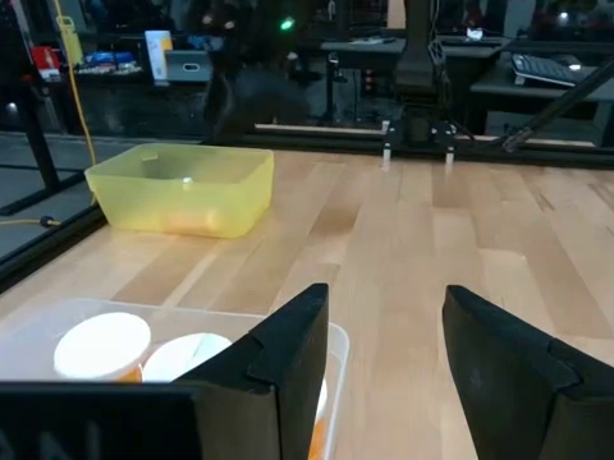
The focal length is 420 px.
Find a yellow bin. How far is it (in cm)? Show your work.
Position in the image: (211, 192)
Edge pixels: (88, 181), (271, 196)
Apparent span = √((271 - 88)² + (196 - 181)²) = 184 px
Physical span ≈ 21.4 cm
Depth = focal length × physical span / apparent span = 420 × 21.4 / 184 = 48.8 cm
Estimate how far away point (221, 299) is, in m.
0.390
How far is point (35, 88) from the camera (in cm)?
230.6
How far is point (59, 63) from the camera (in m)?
2.307
